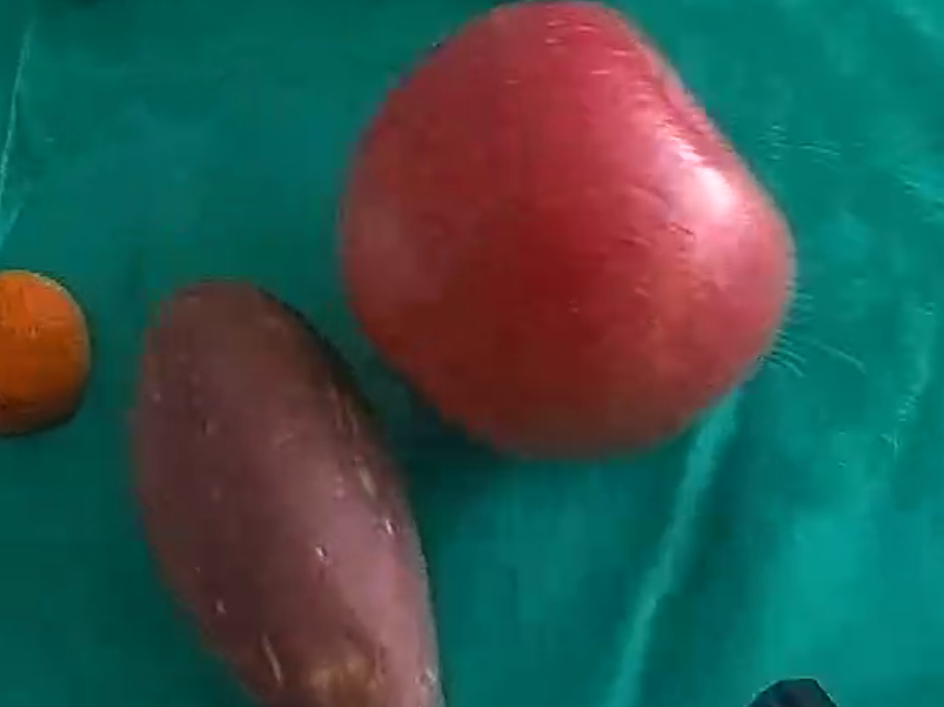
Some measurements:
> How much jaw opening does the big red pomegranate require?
Approx. 0.055 m
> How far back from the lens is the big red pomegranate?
Approx. 0.125 m
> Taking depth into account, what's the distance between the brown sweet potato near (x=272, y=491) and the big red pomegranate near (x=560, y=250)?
Approx. 0.051 m
